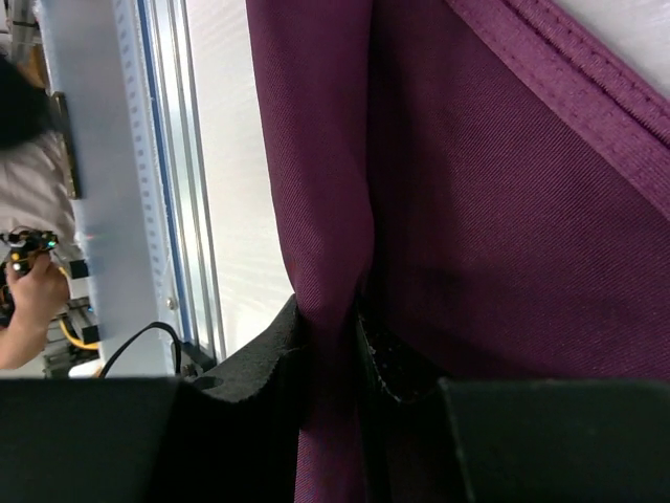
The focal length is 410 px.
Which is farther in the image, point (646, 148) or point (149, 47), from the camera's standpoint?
point (149, 47)

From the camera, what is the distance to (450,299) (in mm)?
117

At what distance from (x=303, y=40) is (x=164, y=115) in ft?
0.658

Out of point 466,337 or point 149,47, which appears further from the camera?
point 149,47

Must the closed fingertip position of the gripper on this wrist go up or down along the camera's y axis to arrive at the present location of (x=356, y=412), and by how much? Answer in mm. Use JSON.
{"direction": "down", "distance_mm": 29}

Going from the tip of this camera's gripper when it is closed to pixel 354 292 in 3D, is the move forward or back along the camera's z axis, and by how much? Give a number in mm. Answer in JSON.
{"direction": "back", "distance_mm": 24}

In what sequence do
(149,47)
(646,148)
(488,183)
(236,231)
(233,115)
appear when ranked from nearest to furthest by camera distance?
(646,148) < (488,183) < (233,115) < (236,231) < (149,47)

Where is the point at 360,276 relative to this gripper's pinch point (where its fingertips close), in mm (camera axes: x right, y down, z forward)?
(10, -14, -24)

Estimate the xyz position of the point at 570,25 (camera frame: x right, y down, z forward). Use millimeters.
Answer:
(49, -47, 83)

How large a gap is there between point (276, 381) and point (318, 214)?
0.052m

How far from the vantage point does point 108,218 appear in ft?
1.551

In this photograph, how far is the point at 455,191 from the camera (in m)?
0.110

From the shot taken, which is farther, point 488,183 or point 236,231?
point 236,231

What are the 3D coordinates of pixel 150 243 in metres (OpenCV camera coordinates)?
(-0.158, -0.008, 0.352)

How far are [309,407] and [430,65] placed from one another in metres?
0.101

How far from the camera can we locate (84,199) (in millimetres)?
580

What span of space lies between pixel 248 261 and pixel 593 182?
0.169 metres

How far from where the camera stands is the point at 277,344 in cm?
10.2

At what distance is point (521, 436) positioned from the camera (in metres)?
0.032

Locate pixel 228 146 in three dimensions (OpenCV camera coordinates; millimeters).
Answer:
(-55, -56, 215)

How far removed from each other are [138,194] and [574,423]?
1.237 feet

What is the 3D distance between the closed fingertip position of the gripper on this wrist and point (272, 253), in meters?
0.059

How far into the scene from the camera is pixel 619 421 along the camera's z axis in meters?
0.032

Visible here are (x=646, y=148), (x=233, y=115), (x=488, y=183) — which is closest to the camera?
(x=646, y=148)

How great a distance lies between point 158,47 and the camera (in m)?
0.266

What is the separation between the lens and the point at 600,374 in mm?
91

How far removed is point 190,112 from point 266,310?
130 millimetres
